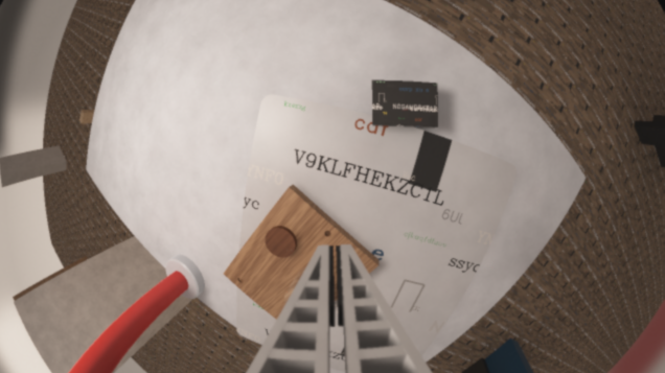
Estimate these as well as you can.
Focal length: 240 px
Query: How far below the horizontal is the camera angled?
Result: 75 deg
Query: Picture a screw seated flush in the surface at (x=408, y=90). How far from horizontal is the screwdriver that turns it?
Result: 90 deg
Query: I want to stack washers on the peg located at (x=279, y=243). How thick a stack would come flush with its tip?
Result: 0.008 meters
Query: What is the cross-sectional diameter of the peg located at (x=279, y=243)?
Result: 0.043 meters
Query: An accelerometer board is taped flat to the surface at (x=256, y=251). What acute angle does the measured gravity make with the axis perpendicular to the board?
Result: 0 deg
